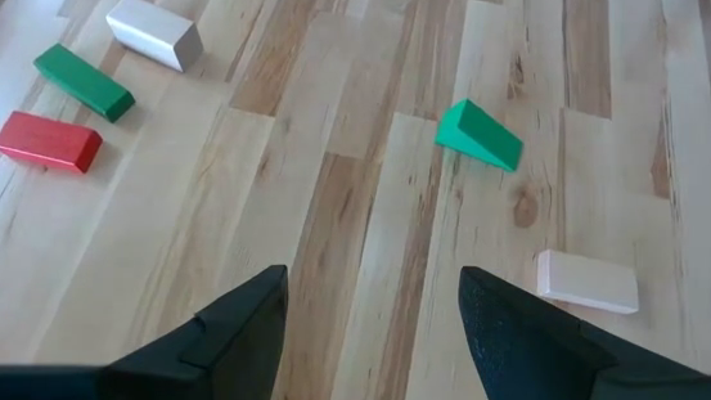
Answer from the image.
(1) What advance is still needed to bring the fingertips level with the plain wood block @ column 580, row 281?
A) 0.146 meters
B) 0.084 meters
Solution: A
(2) What advance is still needed to bring the fingertips level with the green block @ column 91, row 88?
A) 0.223 meters
B) 0.149 meters
C) 0.100 meters
D) 0.067 meters
Solution: A
(3) What advance is still needed to bring the fingertips level with the red block @ column 54, row 144?
A) 0.329 meters
B) 0.189 meters
C) 0.109 meters
Solution: B
